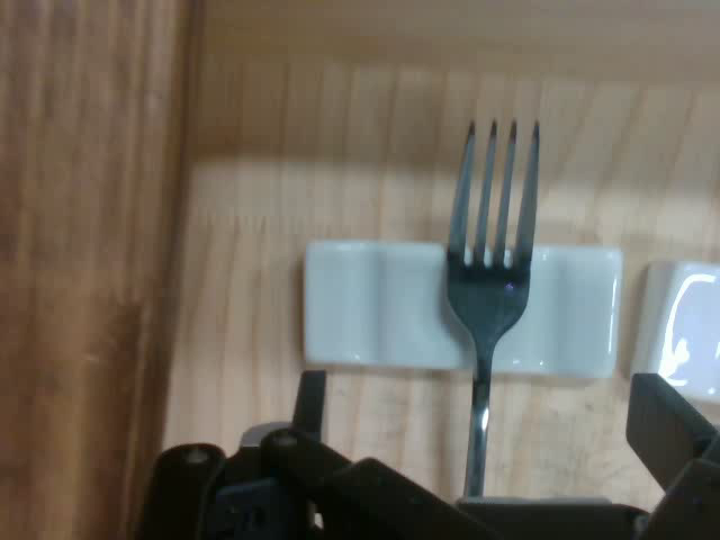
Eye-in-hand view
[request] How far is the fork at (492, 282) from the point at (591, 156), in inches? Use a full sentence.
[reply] A string stretched from the fork at (492, 282) to the point at (591, 156) would measure 2.4 inches.
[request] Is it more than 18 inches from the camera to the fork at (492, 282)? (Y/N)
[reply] N.
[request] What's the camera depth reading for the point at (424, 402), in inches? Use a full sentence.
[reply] The z-distance from the camera to the point at (424, 402) is 9.9 inches.
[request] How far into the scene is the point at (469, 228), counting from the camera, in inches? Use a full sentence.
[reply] The distance from the camera to the point at (469, 228) comes out to 9.6 inches.
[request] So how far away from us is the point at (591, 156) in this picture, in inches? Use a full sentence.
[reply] The z-distance from the camera to the point at (591, 156) is 9.7 inches.
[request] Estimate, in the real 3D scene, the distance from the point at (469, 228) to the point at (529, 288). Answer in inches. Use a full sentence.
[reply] The point at (469, 228) and the point at (529, 288) are 1.2 inches apart.
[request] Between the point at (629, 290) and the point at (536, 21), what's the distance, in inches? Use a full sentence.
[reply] The Euclidean distance from the point at (629, 290) to the point at (536, 21) measures 4.0 inches.
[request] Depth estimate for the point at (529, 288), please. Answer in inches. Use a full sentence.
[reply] The point at (529, 288) appears at a camera distance of 9.3 inches.
